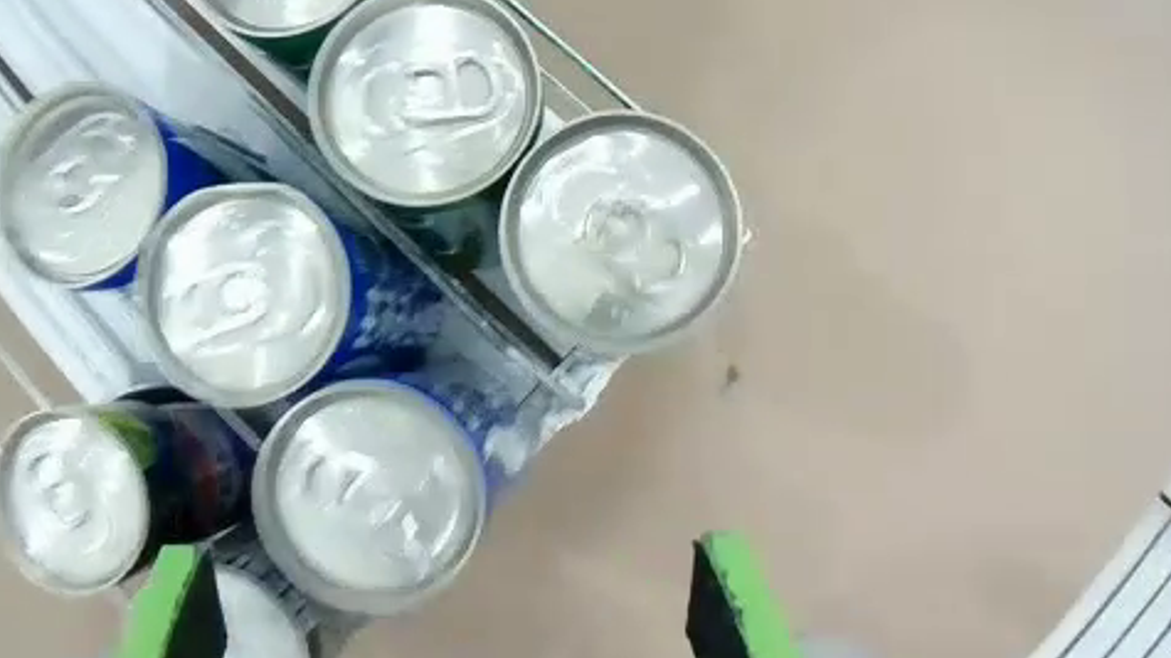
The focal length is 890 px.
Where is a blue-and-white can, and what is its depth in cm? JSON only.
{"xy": [269, 299], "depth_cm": 19.6}
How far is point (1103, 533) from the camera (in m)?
0.293
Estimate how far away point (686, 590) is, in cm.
31.8
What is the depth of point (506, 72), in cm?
19.4
